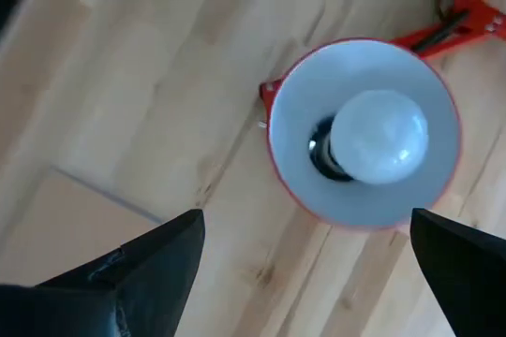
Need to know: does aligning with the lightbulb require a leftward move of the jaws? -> nope
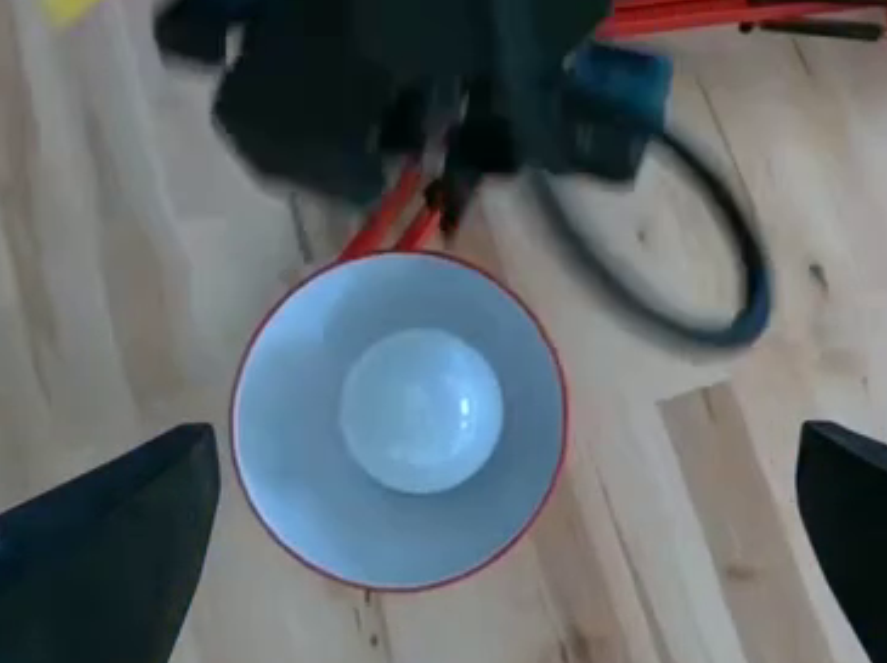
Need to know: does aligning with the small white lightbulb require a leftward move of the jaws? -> yep
